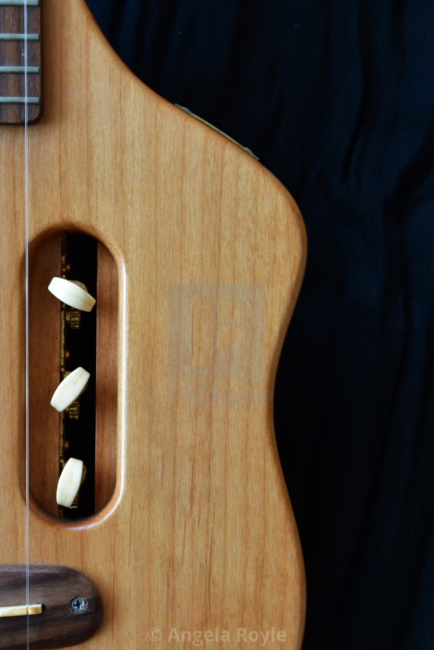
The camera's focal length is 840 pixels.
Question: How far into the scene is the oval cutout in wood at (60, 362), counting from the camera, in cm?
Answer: 30.1 centimeters.

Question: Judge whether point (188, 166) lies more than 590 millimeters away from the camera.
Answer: No.

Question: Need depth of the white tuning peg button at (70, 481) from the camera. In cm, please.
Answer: 29.0 centimeters.

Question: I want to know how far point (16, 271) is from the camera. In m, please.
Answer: 0.291 meters.

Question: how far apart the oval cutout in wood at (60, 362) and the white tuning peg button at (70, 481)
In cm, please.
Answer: 4.3 centimeters.

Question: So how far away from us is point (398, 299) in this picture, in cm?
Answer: 36.7 centimeters.

